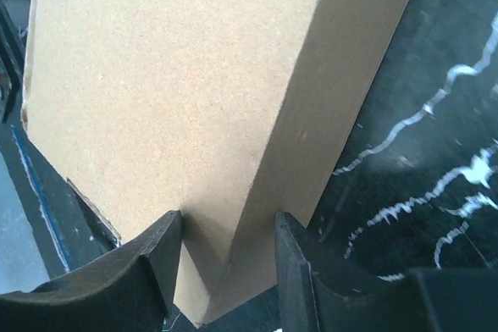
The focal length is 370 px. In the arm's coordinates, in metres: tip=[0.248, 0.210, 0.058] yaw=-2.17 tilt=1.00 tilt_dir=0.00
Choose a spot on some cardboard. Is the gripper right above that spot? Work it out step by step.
Cardboard: pixel (202, 67)
Where the gripper would land: (227, 218)
Gap right in the picture ≈ 0.002 m
Gap up in the picture ≈ 0.057 m
Picture right, in the arm's axes = (cos(yaw), sin(yaw)) = (cos(-2.17), sin(-2.17)) = (-0.564, -0.826)
Picture up, in the arm's axes = (-sin(yaw), cos(yaw)) = (0.826, -0.564)
Move = gap right × picture right + gap up × picture up = 0.002 × (-0.564, -0.826) + 0.057 × (0.826, -0.564) = (0.046, -0.034) m
Goal = tip + move = (0.248, 0.210) + (0.046, -0.034) = (0.294, 0.176) m
Length of the move = √(0.046² + (-0.034)²) = 0.057 m
Lined up (within 0.02 m)? 0.057 ≥ 0.02, so no
